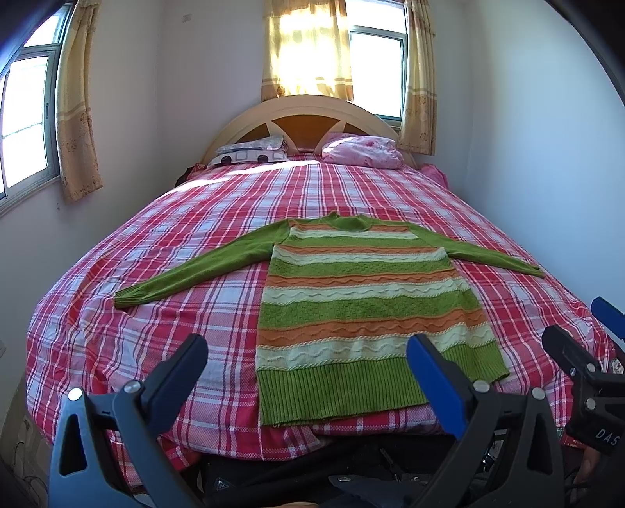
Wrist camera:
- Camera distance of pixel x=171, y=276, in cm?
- 44.3 cm
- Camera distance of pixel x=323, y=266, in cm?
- 48.1 cm
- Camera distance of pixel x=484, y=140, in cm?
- 151.1 cm
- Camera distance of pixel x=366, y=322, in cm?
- 34.9 cm
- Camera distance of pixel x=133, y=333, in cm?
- 32.3 cm
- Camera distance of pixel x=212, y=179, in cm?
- 124.0 cm
